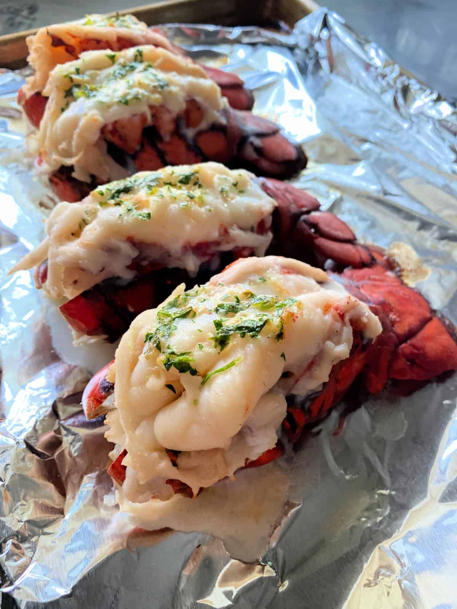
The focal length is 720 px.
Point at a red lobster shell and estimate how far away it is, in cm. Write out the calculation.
Position in the image: (162, 280)
Endpoints: (64, 314), (342, 222)
Span in pixels = √((342 - 64)² + (314 - 222)²) = 293 px
Real span ≈ 10.3 cm
Depth = focal length · real span / span in pixels = 720 · 10.3 / 293 = 25.3 cm
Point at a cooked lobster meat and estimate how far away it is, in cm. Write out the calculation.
Position in the image: (171, 238)
Endpoints: (13, 270), (334, 216)
Span in pixels = √((334 - 13)² + (270 - 216)²) = 326 px
Real span ≈ 10.3 cm
Depth = focal length · real span / span in pixels = 720 · 10.3 / 326 = 22.7 cm
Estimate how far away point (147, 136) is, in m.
0.269
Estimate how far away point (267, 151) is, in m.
0.302
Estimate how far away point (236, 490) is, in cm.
21.0
